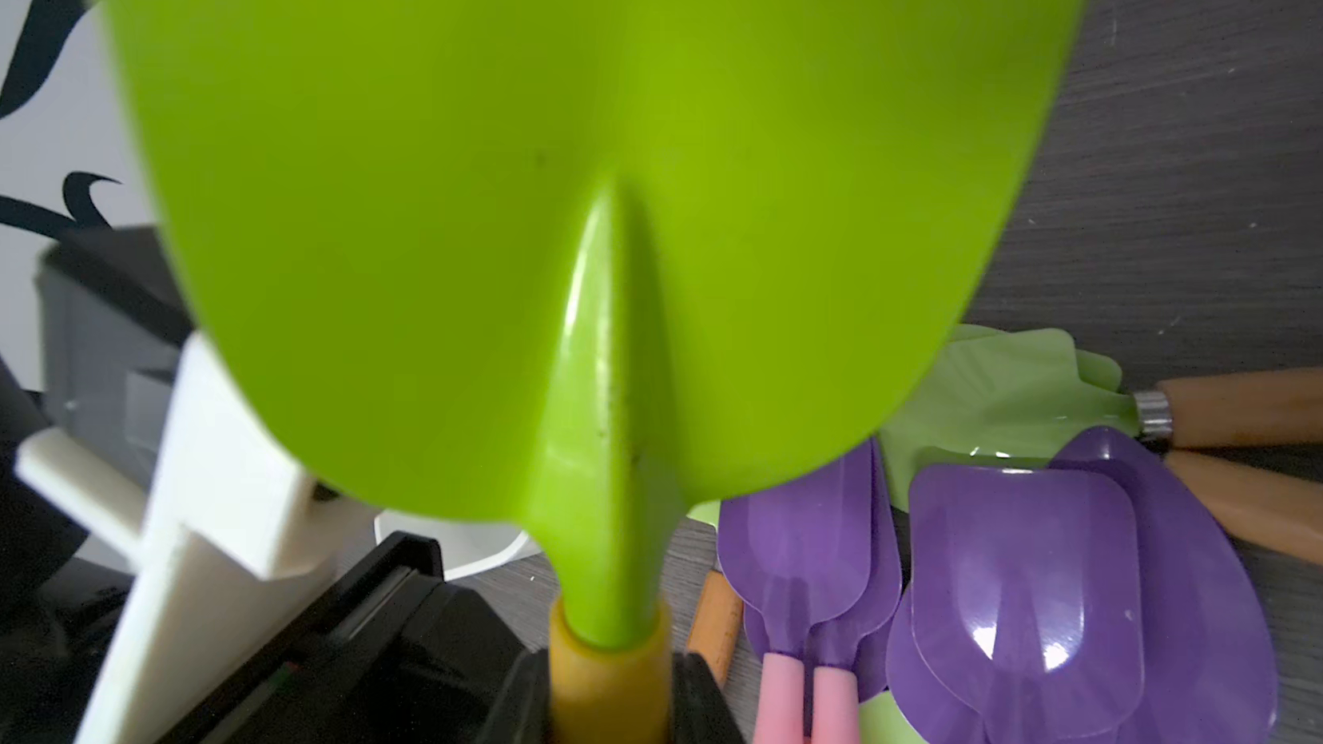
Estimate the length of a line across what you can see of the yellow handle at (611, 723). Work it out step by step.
True size ≈ 1.6 cm
Opposite edges: (549, 725), (668, 723)
Size in pixels = √((668 - 549)² + (725 - 723)²) = 119 px
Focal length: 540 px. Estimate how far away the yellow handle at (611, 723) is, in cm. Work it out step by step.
Distance = focal length × true size / size in pixels = 540 × 1.6 / 119 = 7.3 cm
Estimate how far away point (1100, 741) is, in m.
0.18
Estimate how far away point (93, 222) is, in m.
0.43
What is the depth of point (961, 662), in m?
0.21
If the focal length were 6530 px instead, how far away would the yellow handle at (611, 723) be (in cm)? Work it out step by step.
Distance = focal length × true size / size in pixels = 6530 × 1.6 / 119 = 87.8 cm
